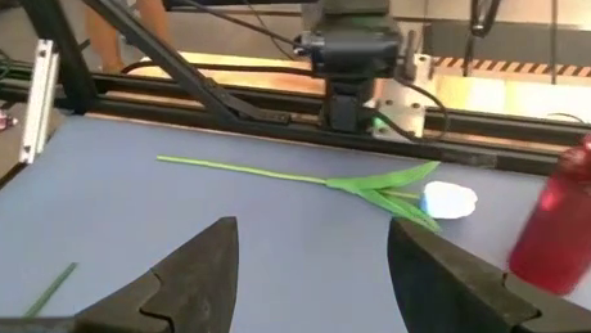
Of the spot at column 452, row 187 and the spot at column 199, row 286, is the latter farther from the camera?

No

Please report the distance between the lens and the spot at column 379, row 226. [m] Roughly is fine. Leave out the unit.

0.39

closest to cam between the spot at column 264, row 202 and the spot at column 270, row 278?

spot at column 270, row 278

depth from camera for the spot at column 4, row 9
[m] Roughly is fine. Leave out the unit.

3.13

distance from camera to the spot at column 547, row 17? [m] Roughly is fine. Leave out the unit.

2.47

Say how far the spot at column 379, row 226 is from the spot at column 452, row 187. [m] Roughly is fine. Leave out the unit.

0.07

distance from the spot at column 199, row 286 to the spot at column 4, row 9? [m] Roughly is fine. Leave out the unit.

4.01

